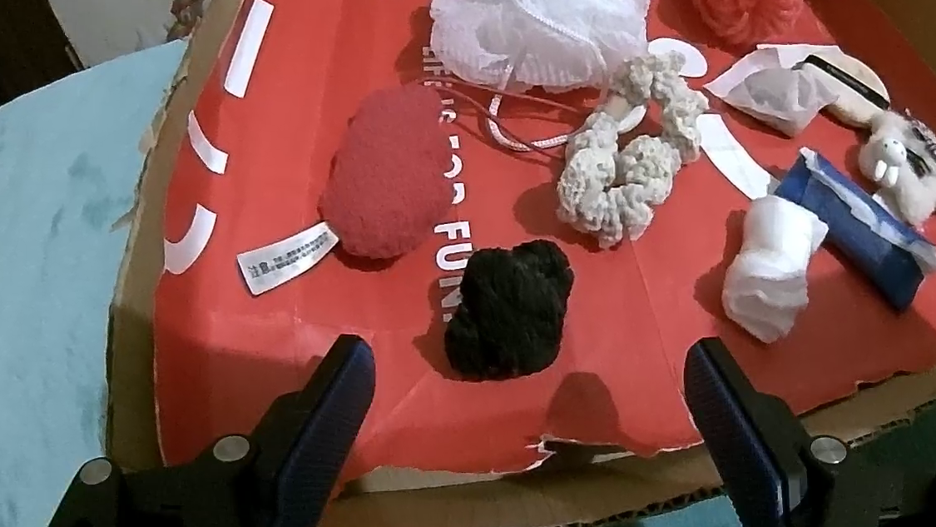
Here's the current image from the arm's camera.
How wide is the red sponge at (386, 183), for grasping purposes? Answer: roughly 4.1cm
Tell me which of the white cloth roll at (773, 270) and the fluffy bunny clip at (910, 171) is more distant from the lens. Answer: the fluffy bunny clip
